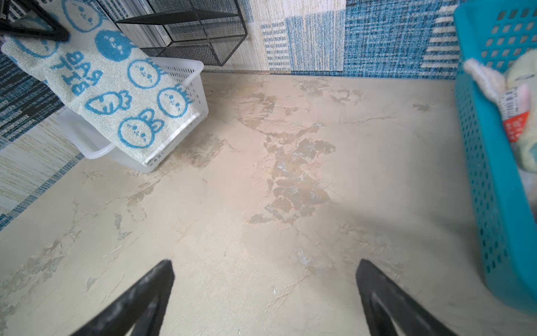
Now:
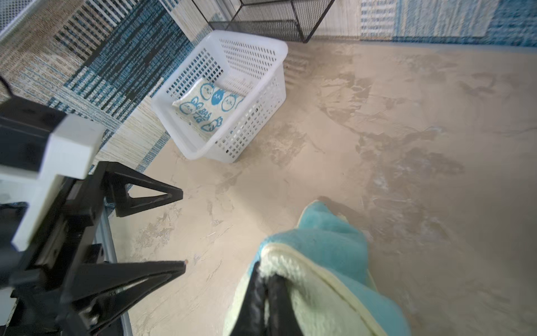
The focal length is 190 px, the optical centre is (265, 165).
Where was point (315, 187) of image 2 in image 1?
[229, 180]
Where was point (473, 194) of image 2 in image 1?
[342, 164]
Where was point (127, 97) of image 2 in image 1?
[24, 113]
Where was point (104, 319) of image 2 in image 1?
moved
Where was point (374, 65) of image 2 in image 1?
[278, 87]
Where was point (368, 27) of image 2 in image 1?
[274, 63]
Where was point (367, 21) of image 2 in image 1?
[272, 59]
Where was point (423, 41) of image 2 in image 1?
[310, 73]
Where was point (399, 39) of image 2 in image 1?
[295, 73]
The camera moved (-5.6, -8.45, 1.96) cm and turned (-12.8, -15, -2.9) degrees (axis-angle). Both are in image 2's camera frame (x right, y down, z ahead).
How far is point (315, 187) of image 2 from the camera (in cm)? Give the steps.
Same point in image 1: (229, 180)
Lens distortion: small
With the camera's turn undone = (229, 180) rotated by (12.8, 15, 2.9) degrees = (280, 137)
Parallax in y = 137 - 187 = -50 px
Pixels from centre = 137 - 165 = -28 px
Depth = (focal length × move down - pixels from centre × move ahead) / parallax = (190 × (-8.45) - (-28) × 1.96) / (-50) = (-1605.5 - (-54.88)) / (-50) = -1550.62 / (-50) = 31.0 cm
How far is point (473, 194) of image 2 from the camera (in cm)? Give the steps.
Same point in image 1: (342, 164)
Lens distortion: small
With the camera's turn undone = (342, 164) rotated by (12.8, 15, 2.9) degrees = (413, 123)
Parallax in y = 123 - 194 = -71 px
Pixels from centre = 123 - 165 = -42 px
Depth = (focal length × move down - pixels from centre × move ahead) / parallax = (190 × (-8.45) - (-42) × 1.96) / (-71) = (-1605.5 - (-82.32)) / (-71) = -1523.18 / (-71) = 21.5 cm
